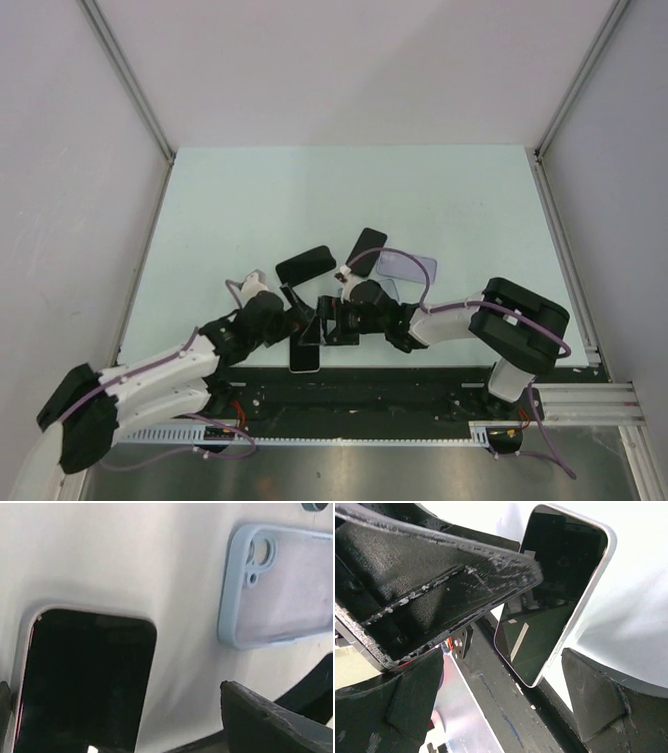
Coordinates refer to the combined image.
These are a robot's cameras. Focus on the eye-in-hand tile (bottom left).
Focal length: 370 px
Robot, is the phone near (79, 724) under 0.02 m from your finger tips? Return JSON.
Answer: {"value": false}
